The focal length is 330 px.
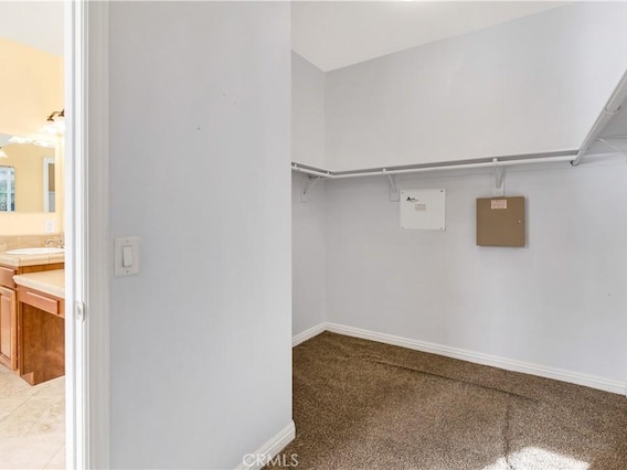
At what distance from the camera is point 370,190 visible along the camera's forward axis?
3.26 meters

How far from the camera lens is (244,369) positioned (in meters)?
1.53

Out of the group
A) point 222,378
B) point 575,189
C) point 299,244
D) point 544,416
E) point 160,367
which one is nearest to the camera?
point 160,367

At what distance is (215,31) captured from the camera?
4.52ft

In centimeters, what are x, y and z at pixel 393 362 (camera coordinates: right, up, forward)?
(66, -105, 273)

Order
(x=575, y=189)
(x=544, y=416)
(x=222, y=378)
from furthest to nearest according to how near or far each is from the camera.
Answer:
(x=575, y=189) > (x=544, y=416) > (x=222, y=378)

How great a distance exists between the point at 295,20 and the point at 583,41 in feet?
6.54

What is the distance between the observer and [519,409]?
2.04 meters

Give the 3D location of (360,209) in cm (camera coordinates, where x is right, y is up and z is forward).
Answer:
(47, 26, 331)

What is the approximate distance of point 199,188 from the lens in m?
1.32

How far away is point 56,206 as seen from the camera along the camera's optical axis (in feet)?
10.1

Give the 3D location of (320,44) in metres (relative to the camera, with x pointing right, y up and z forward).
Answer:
(0.06, 1.60, 2.81)

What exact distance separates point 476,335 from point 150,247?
2.59 meters

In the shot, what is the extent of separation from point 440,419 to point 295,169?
1985mm

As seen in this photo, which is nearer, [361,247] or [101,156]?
[101,156]

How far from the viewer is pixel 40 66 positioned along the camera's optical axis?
2.95 meters

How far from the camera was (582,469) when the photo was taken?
1.55m

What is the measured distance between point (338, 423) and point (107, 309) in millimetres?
1442

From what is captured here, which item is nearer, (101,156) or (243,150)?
(101,156)

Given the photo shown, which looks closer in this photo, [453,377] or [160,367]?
[160,367]

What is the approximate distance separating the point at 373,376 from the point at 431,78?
247 centimetres

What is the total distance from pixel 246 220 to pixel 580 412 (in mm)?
2286

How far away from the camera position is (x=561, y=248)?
7.86 feet
